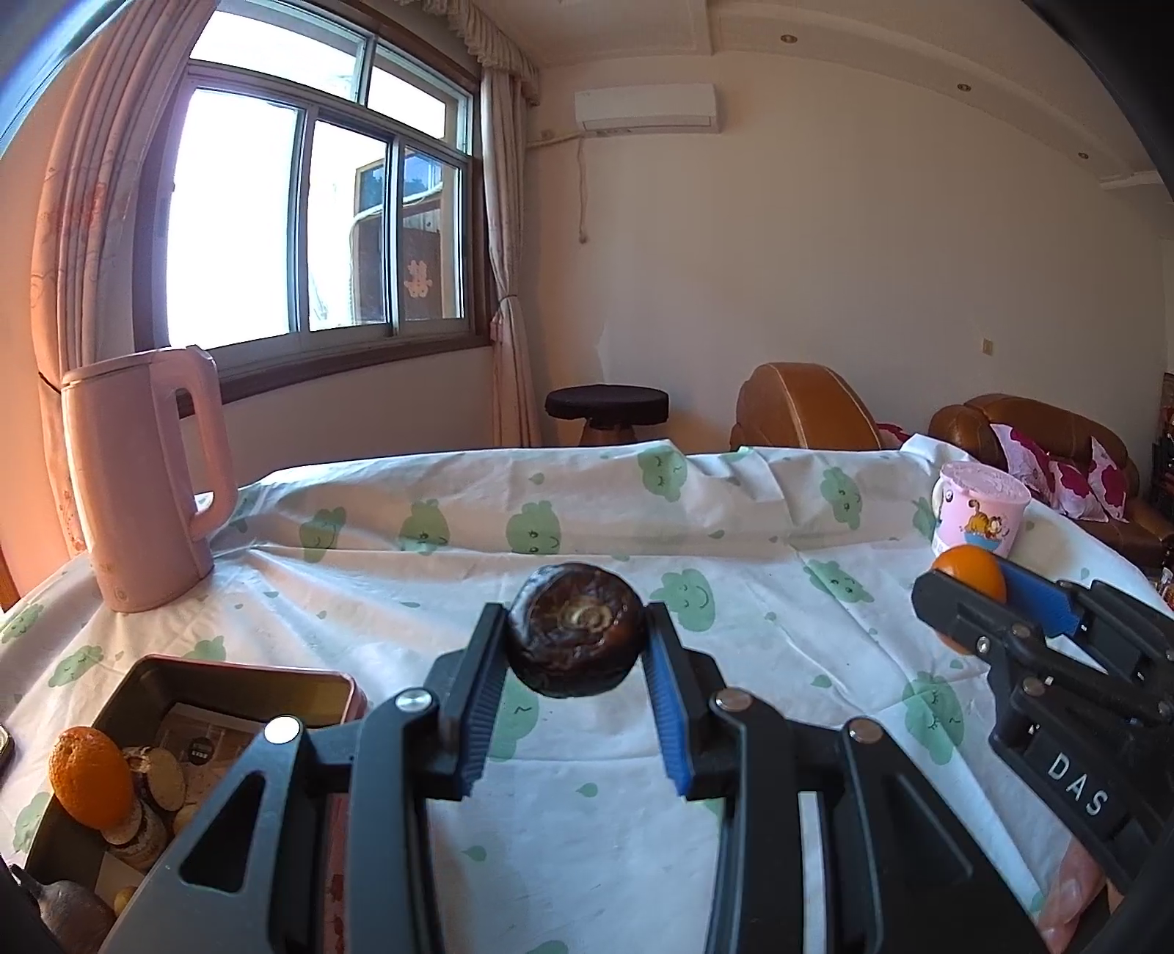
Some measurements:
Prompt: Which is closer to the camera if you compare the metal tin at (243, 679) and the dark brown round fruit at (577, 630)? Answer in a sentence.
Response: Between the metal tin at (243, 679) and the dark brown round fruit at (577, 630), the one closer to the camera is the dark brown round fruit.

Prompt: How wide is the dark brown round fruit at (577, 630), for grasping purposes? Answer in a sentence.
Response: A gripper closing on the dark brown round fruit at (577, 630) needs an opening of about 3.5 cm.

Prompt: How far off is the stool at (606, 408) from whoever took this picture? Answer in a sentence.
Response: The z-distance from the camera to the stool at (606, 408) is 200.6 cm.

